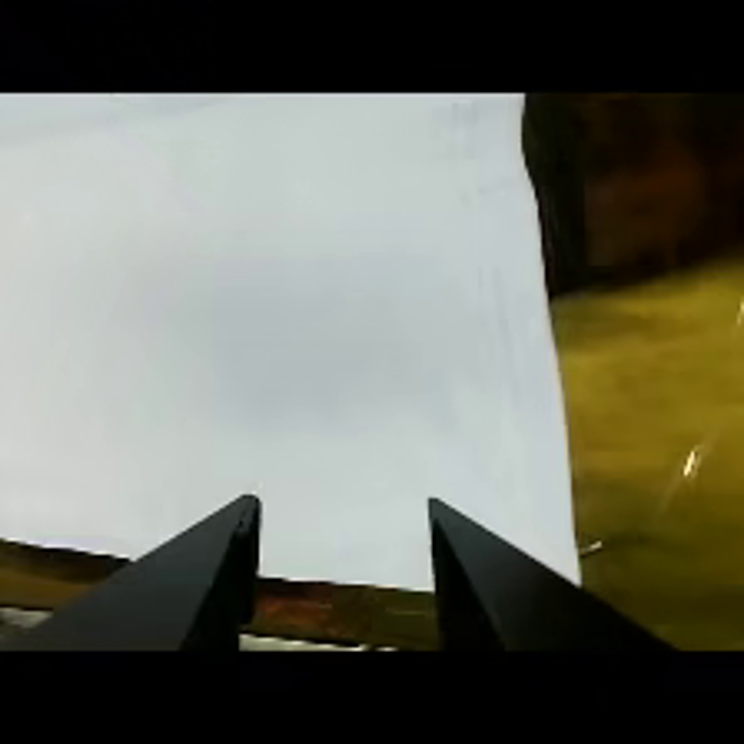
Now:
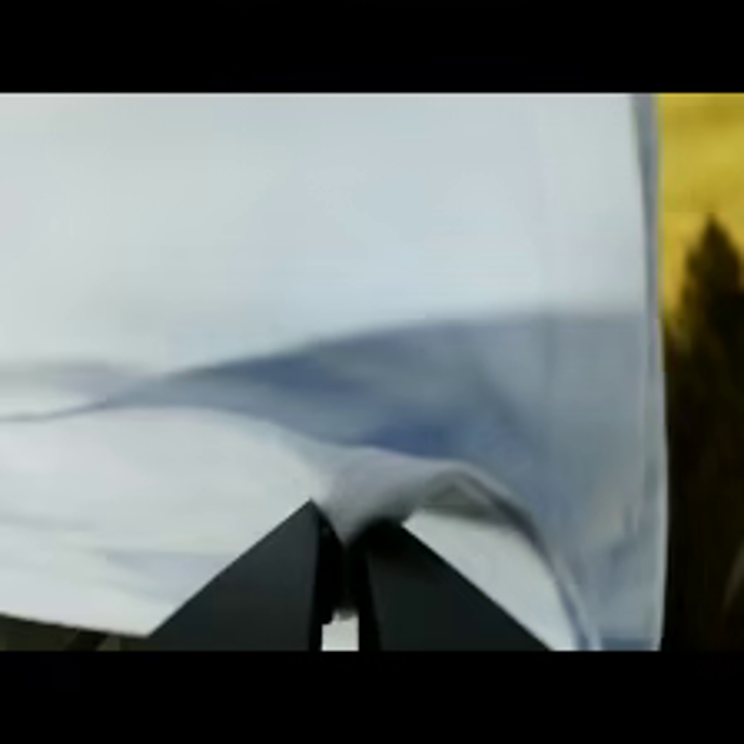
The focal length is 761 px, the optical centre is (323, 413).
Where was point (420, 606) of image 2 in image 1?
on the gripper
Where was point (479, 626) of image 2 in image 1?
on the gripper
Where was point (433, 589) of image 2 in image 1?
on the gripper
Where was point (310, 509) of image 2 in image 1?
on the gripper
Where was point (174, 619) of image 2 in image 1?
on the gripper
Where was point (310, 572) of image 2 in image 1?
on the gripper
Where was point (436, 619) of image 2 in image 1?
on the gripper
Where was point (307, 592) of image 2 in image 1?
on the gripper
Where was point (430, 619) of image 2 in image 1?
on the gripper
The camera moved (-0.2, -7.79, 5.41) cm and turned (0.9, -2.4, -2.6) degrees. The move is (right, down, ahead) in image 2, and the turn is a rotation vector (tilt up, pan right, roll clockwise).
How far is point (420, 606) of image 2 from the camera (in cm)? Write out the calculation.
Match in image 1: it moves with the camera, so can't triangulate
Depth ≈ 11.1 cm
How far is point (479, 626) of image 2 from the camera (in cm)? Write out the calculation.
Match in image 1: it moves with the camera, so can't triangulate
Depth ≈ 10.5 cm
